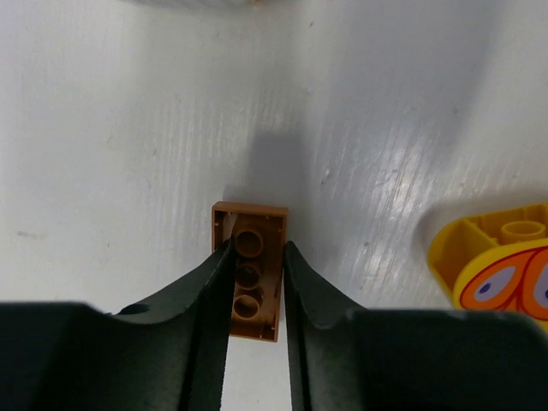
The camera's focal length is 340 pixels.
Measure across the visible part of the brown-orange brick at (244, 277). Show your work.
Physical size ≈ 6.2 cm
Endpoints: (240, 336), (250, 204)
Size in the image = sqrt((250 - 240)^2 + (336 - 204)^2) = 132 px
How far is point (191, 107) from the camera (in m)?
0.140
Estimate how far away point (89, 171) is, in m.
0.155
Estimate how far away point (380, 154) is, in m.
0.136
